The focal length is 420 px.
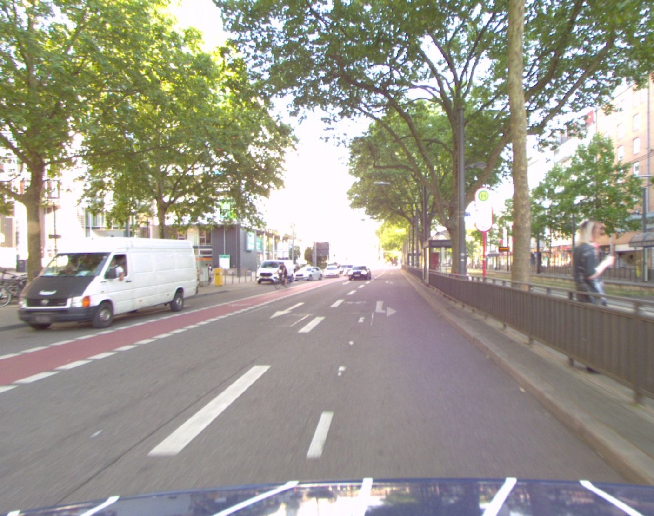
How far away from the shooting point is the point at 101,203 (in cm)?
3047

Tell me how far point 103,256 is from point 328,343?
7.04 m

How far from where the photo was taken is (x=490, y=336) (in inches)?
305

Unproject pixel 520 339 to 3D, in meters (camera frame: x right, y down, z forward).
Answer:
(3.36, 1.41, 6.94)

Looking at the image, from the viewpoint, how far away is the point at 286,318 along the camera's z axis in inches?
531

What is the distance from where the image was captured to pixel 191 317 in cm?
1441

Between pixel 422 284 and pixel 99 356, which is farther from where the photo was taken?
pixel 422 284

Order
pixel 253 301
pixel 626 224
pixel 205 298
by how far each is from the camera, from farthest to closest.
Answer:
pixel 626 224, pixel 205 298, pixel 253 301

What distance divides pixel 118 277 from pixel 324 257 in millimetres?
68465

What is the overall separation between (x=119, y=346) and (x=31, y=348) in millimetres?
1943

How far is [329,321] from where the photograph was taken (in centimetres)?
1222

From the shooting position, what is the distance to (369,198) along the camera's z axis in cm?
3787

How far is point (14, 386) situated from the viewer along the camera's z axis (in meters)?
6.61

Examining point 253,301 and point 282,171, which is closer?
point 253,301

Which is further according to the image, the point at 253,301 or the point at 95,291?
the point at 253,301

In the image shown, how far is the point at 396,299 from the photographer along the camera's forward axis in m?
17.7

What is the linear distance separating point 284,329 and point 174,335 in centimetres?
267

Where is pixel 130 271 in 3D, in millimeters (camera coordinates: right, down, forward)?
(-5531, 413, 12849)

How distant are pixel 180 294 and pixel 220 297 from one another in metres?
6.71

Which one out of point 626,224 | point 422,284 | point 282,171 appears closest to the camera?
point 422,284

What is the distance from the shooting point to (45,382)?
6.79m

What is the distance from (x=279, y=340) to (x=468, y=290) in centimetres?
520

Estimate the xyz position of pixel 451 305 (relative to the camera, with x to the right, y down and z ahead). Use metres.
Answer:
(4.18, 1.57, 13.57)
